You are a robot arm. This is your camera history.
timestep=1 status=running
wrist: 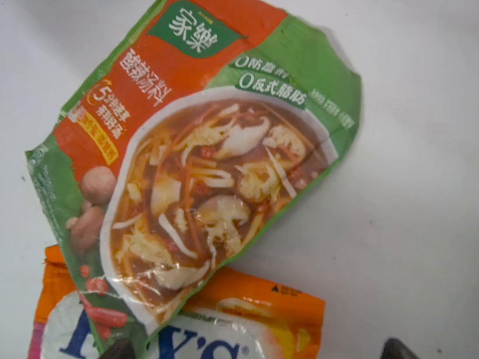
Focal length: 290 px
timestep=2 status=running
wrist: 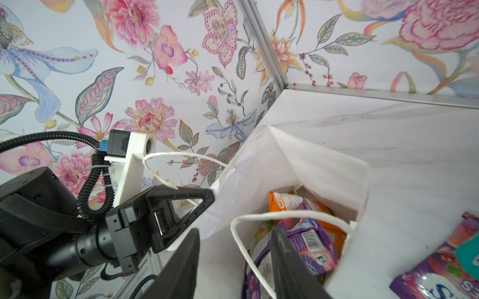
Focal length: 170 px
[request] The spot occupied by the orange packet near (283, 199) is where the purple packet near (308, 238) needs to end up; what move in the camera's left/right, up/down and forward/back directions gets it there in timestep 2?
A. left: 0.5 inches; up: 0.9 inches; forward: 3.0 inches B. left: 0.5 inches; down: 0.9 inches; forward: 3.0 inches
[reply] A
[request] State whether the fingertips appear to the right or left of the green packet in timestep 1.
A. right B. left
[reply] A
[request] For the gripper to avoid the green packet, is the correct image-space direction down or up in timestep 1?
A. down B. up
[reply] A
